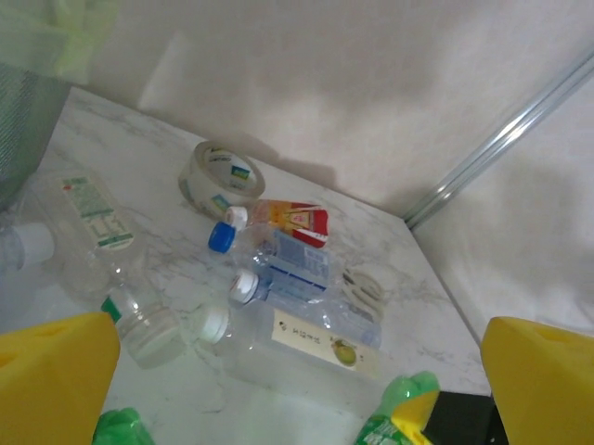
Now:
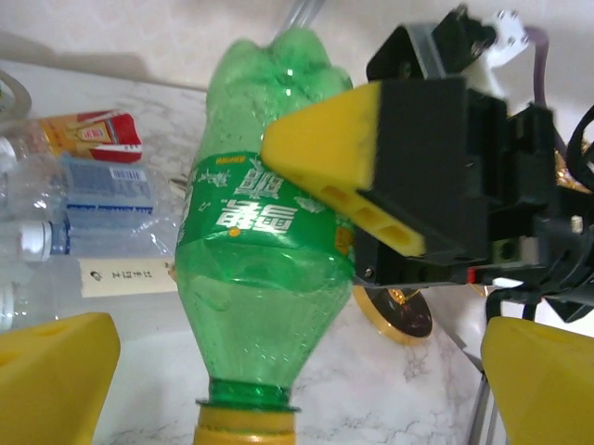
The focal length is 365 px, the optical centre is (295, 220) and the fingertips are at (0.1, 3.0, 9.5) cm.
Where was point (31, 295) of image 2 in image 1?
[237, 324]
